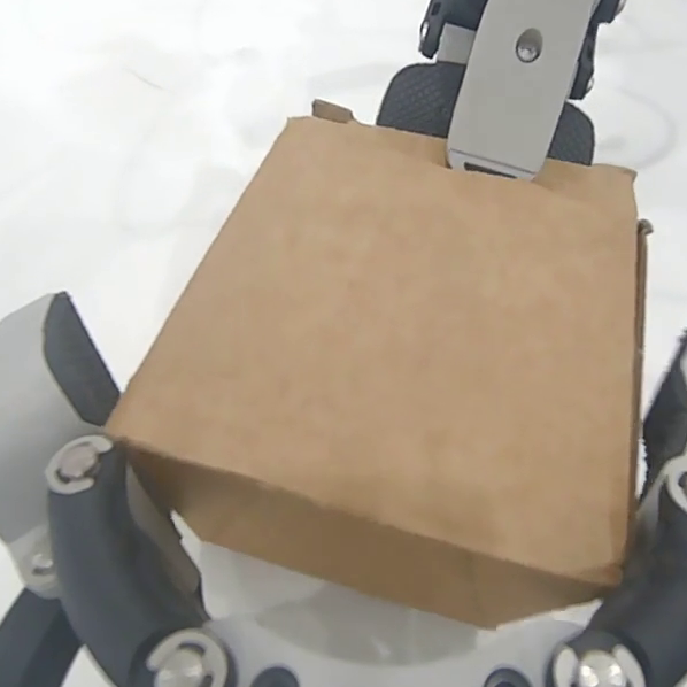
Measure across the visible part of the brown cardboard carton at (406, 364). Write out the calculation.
True size: about 8.2 cm
Endpoints: (170, 312), (639, 416)
Apparent size = sqrt((639 - 170)^2 + (416 - 312)^2) = 480 px
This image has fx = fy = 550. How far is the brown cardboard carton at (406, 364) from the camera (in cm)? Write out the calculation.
Distance = focal length * true size / apparent size = 550 * 8.2 / 480 = 9.4 cm
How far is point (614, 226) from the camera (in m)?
0.115
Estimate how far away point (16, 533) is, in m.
0.077
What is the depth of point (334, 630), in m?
0.139
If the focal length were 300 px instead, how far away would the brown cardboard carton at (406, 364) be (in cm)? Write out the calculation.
Distance = focal length * true size / apparent size = 300 * 8.2 / 480 = 5.1 cm
